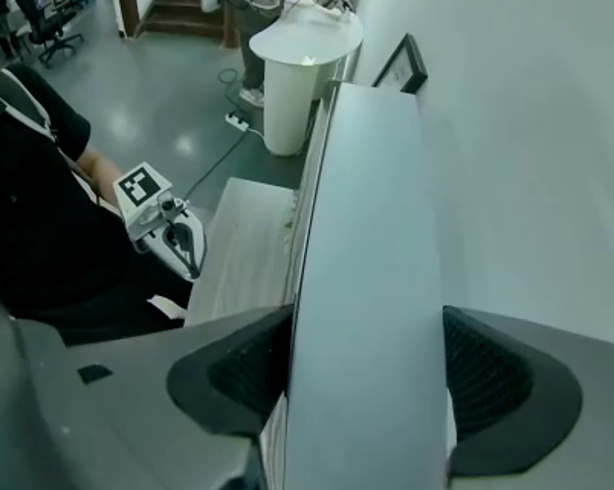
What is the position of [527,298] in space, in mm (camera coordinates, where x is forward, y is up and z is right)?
(100, -40, 128)

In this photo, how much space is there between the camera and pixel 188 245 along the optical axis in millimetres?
397

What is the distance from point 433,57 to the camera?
0.742 ft

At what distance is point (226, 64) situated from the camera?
174.7 centimetres

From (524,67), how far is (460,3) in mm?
195

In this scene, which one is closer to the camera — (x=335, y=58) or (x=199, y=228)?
(x=199, y=228)

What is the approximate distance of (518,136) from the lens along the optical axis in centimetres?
10.5

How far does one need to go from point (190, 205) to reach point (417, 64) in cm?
145.7

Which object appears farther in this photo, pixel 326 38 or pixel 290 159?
pixel 290 159

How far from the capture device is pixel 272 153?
59.74 inches

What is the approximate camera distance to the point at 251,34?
1.112m

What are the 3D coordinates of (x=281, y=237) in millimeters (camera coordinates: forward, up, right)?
(939, 29, -100)

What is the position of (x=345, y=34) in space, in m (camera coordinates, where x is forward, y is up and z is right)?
(0.965, 1.186, 0.153)

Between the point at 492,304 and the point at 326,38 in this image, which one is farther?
the point at 326,38

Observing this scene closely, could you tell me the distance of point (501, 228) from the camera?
124mm

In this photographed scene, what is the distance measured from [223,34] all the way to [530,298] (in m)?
2.847

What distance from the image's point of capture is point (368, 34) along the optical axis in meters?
0.835

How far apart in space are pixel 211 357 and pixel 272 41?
1.283 meters

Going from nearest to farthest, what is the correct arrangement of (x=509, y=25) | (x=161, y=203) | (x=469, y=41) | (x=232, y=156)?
(x=509, y=25) → (x=469, y=41) → (x=161, y=203) → (x=232, y=156)

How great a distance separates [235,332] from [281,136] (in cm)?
147.0

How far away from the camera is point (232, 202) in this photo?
0.966 meters

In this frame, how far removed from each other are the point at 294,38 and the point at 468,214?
4.111ft

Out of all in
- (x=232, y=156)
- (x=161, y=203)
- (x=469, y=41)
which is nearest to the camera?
(x=469, y=41)
